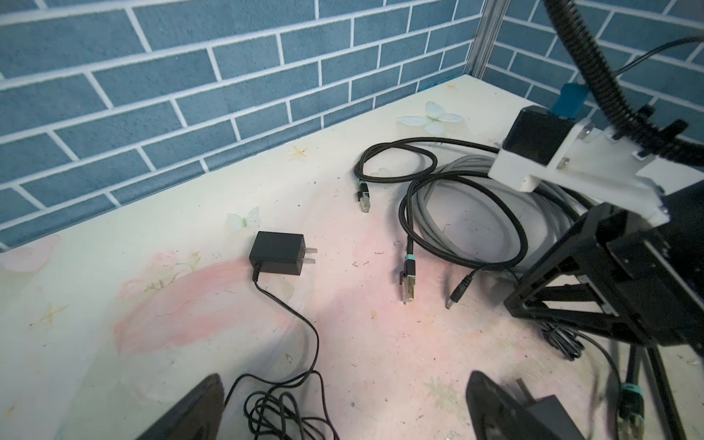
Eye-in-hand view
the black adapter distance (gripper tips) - 173 mm.
